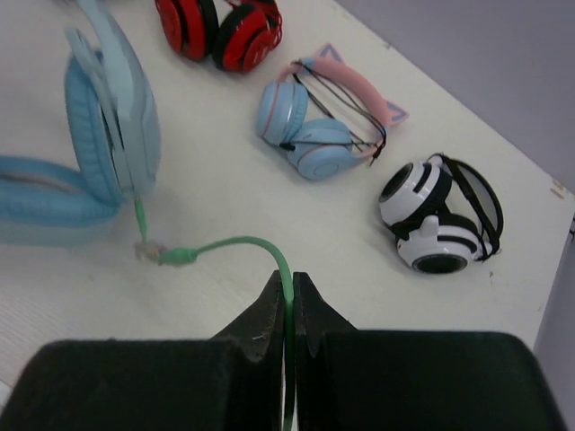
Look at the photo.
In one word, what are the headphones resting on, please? Table
Which one is farther, camera-wise: the spot at (548, 350) or the spot at (267, 272)? The spot at (548, 350)
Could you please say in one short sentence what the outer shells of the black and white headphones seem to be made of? They seem to be made of glossy plastic.
So is the spot at (166, 256) further from the camera than 20 centimetres, would you say? True or false? True
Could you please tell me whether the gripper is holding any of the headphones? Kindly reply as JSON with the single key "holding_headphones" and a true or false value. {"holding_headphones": false}
